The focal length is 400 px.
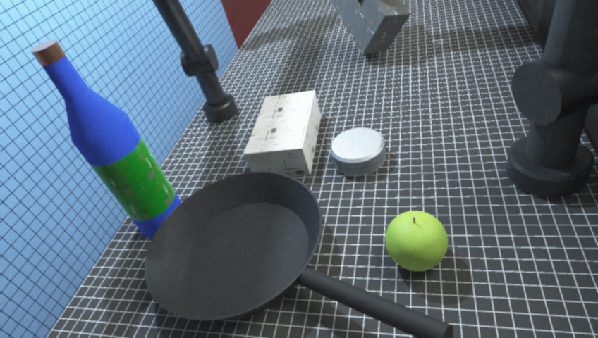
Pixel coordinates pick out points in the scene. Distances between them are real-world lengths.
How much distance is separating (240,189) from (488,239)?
0.349m

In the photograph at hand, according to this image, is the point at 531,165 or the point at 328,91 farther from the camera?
the point at 328,91

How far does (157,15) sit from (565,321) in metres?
1.286

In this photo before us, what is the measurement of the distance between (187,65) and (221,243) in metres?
0.372

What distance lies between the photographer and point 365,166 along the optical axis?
589 millimetres

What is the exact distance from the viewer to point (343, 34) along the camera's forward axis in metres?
1.017

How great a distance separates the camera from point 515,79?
452 millimetres

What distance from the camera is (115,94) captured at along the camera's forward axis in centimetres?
106.4

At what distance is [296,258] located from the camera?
512 millimetres

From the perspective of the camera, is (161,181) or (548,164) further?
(161,181)

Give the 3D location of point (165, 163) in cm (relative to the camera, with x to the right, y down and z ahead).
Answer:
(-25.8, -1.2, 76.4)

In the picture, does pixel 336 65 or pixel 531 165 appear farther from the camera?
pixel 336 65

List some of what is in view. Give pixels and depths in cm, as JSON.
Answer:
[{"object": "can", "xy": [358, 151], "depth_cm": 59.4}, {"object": "pan", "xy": [255, 255], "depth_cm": 53.2}, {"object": "box", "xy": [285, 134], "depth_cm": 63.4}]

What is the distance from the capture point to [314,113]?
0.698 m

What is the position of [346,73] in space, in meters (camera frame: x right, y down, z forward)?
(0.103, -0.207, 0.857)

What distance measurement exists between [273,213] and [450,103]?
36.8 centimetres

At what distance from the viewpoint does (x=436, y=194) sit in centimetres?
54.1

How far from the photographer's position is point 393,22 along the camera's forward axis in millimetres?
786
